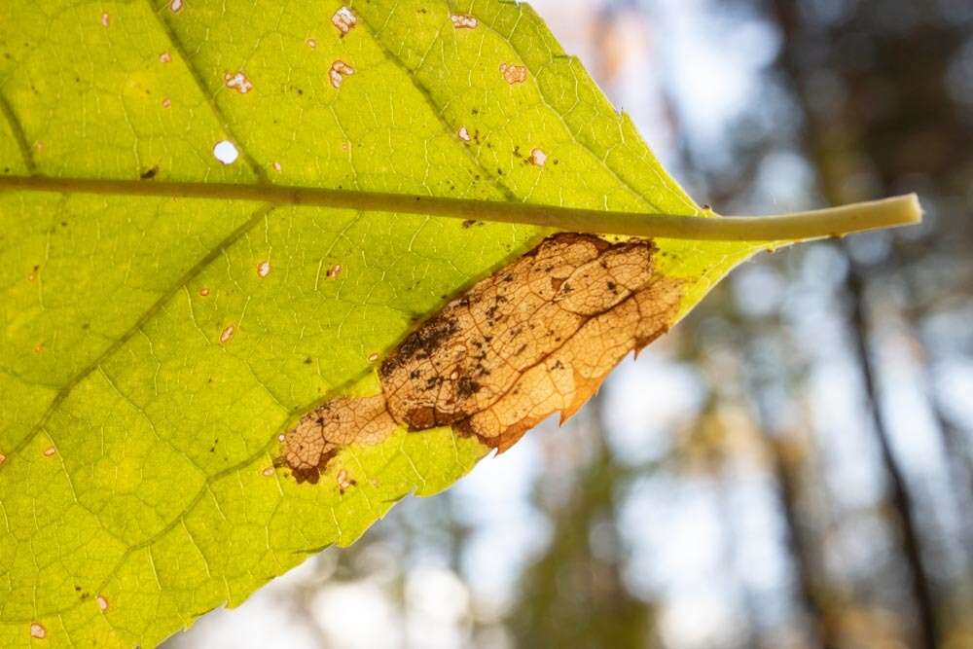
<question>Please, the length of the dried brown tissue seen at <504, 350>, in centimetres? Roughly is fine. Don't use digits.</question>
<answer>Three centimetres</answer>
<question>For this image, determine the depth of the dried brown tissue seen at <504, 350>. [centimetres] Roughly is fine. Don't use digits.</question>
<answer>Nine centimetres</answer>
